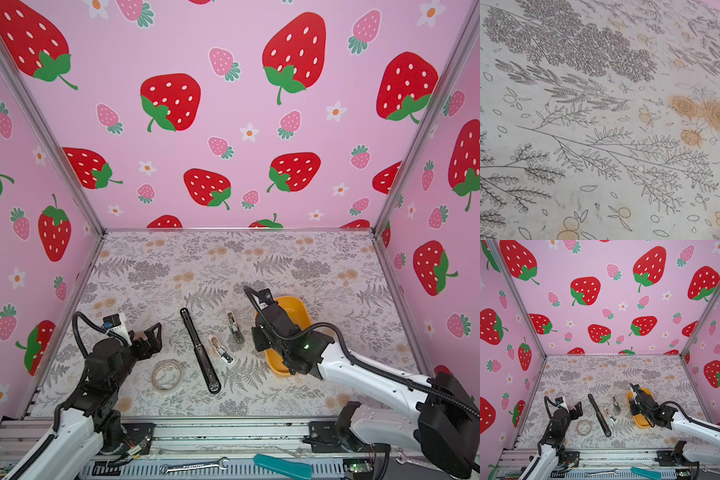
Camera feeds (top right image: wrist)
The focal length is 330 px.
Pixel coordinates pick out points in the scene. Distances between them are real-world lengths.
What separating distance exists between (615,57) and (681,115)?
8.6 centimetres

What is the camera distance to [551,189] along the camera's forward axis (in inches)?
8.86

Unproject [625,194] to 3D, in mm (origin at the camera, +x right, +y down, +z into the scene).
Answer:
(19, 51, 235)

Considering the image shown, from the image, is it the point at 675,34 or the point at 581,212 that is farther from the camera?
the point at 675,34

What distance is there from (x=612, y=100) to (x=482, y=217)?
0.470 feet

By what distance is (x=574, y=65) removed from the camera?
0.321 metres

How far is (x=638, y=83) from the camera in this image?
32.8cm

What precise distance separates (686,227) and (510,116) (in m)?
0.147

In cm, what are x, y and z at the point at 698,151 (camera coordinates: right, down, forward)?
(8.8, 2.6, 28.4)

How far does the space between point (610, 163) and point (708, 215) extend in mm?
85

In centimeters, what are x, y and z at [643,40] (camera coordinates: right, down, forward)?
(5.0, -7.8, 38.1)

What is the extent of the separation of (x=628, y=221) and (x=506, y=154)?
0.296ft

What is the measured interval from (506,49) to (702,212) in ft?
0.667

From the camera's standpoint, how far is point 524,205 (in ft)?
0.701

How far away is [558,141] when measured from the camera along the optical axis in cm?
25.5

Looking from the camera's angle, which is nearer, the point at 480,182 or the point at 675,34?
the point at 480,182

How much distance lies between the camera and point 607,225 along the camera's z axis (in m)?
0.215

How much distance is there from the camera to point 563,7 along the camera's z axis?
1.242 ft

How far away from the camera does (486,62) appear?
29.4 cm

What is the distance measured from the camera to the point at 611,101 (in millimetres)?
301
